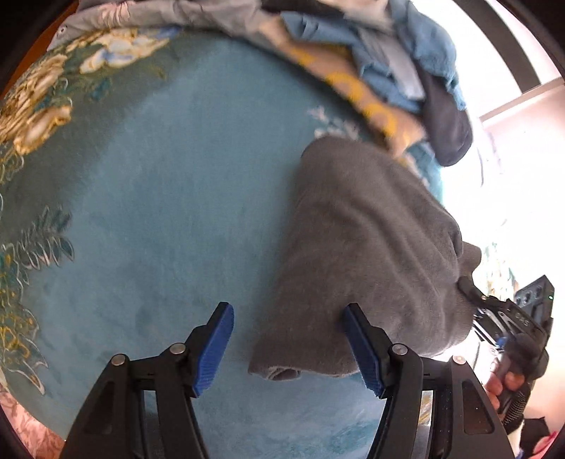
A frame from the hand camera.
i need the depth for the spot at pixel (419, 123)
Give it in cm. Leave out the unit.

25.2

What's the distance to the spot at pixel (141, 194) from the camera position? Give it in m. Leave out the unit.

0.155

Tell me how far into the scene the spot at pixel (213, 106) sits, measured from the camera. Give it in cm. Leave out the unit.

19.5

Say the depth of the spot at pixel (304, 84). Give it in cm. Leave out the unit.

25.1

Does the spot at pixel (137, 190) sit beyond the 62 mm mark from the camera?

Yes.

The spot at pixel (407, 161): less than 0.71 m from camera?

Yes.

